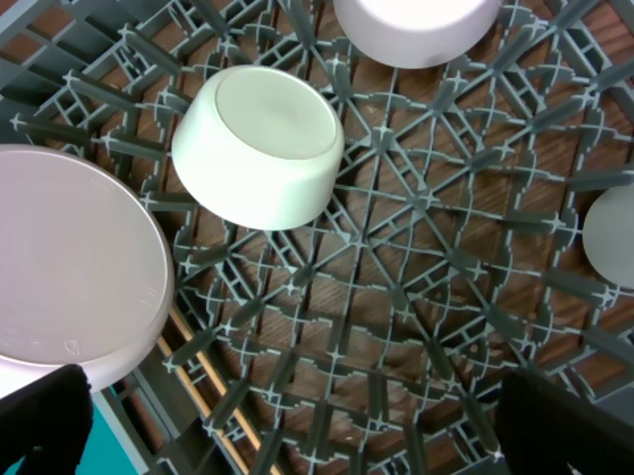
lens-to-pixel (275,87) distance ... 0.282 m
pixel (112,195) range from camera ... 0.321 m
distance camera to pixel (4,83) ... 0.329 m
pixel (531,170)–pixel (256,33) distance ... 0.241 m
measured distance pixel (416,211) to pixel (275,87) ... 0.150 m
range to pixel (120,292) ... 0.289 m
